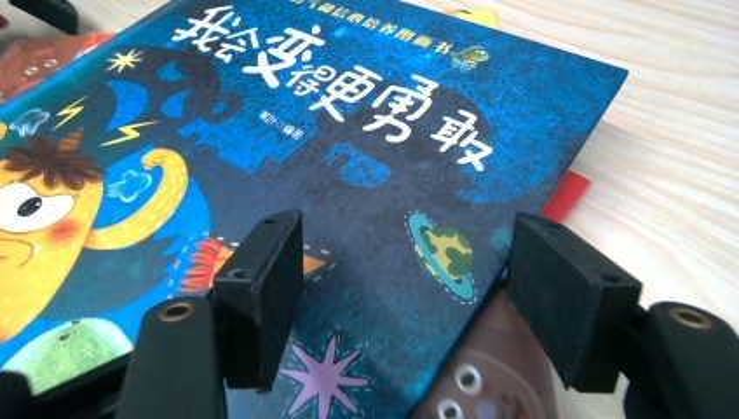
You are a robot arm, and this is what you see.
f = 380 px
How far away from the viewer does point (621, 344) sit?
approx. 2.5 in
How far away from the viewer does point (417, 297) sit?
approx. 3.7 in
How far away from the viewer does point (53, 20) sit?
approx. 10.7 in
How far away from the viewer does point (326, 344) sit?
approx. 3.5 in
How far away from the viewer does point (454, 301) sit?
approx. 3.6 in
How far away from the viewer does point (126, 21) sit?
approx. 11.1 in
